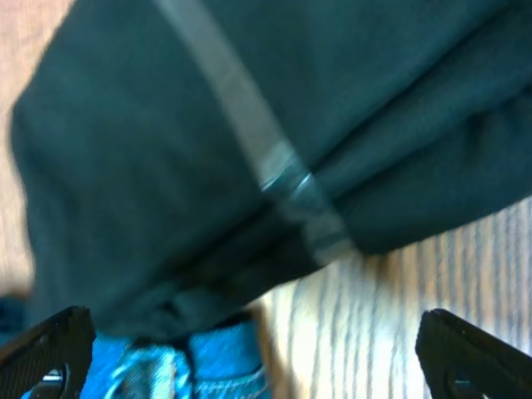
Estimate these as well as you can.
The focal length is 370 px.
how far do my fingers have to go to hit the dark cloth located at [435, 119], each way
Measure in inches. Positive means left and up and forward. -1.9, 1.9, 1.0
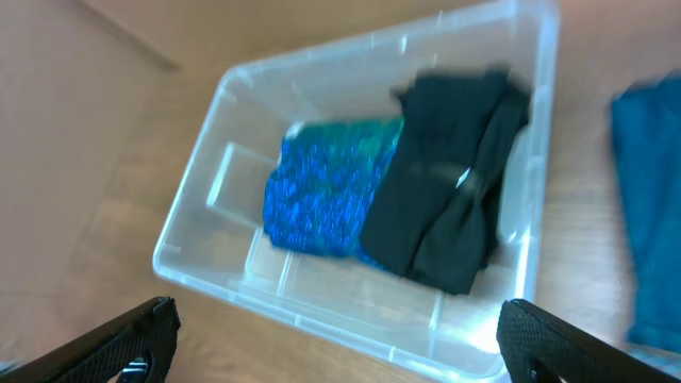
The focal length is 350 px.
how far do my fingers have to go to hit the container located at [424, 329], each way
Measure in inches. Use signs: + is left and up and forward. -3.3, -7.7, 7.1
